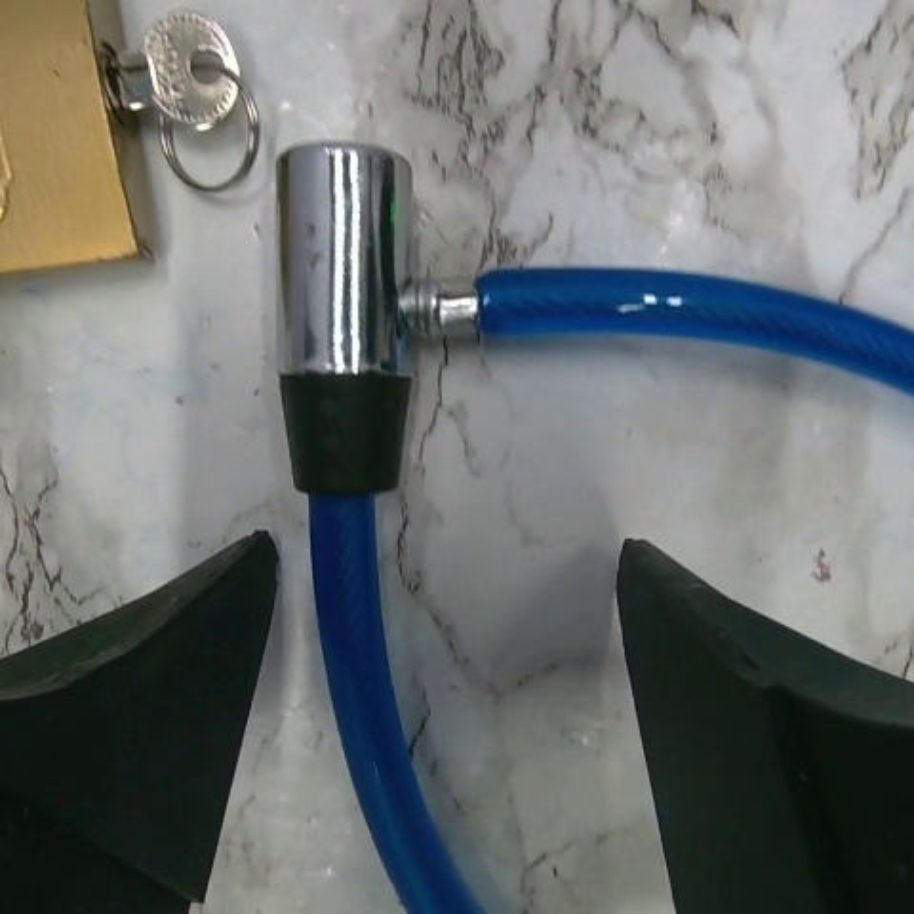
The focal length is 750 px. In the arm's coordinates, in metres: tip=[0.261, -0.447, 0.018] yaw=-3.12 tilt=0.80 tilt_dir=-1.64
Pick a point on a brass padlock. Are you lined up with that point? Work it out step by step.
Brass padlock: at (4, 166)
Spot straight below the gripper: (444, 553)
Offset right in the picture ≈ -0.076 m
Offset up in the picture ≈ 0.073 m
Picture right, in the arm's axes = (cos(yaw), sin(yaw)) = (cos(-3.12), sin(-3.12)) = (-1.000, -0.022)
Picture up, in the arm's axes = (-sin(yaw), cos(yaw)) = (0.022, -1.000)
Move = offset right × picture right + offset up × picture up = -0.076 × (-1.000, -0.022) + 0.073 × (0.022, -1.000) = (0.078, -0.071) m
New position = tip + move = (0.261, -0.447) + (0.078, -0.071) = (0.339, -0.518) m
Length of the move = √(0.078² + (-0.071)²) = 0.105 m
Lined up (within 0.02 m)? 0.105 ≥ 0.02, so no
